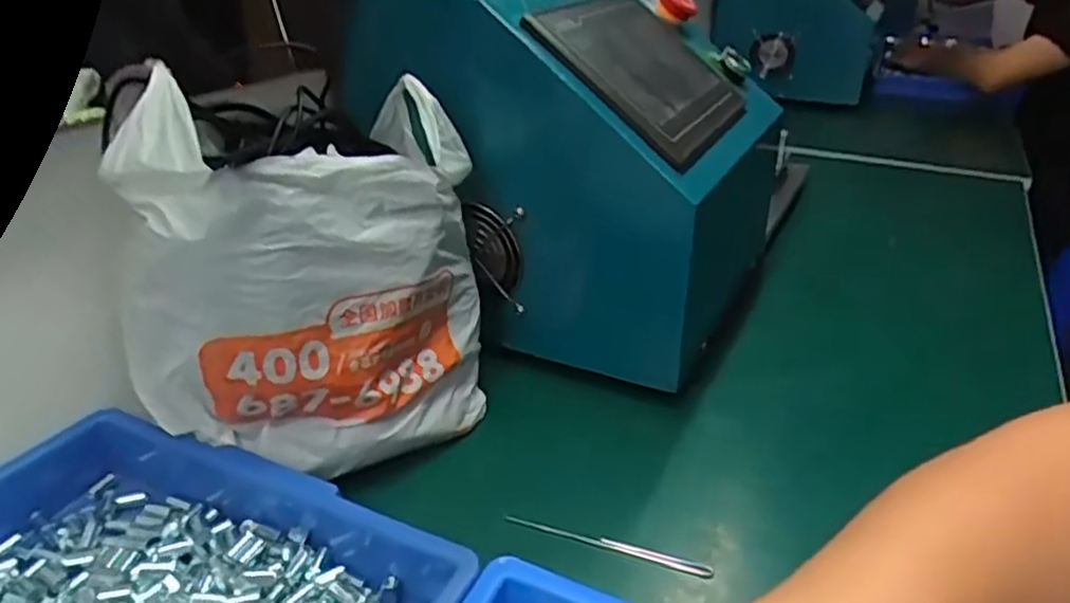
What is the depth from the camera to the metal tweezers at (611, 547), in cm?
44.4
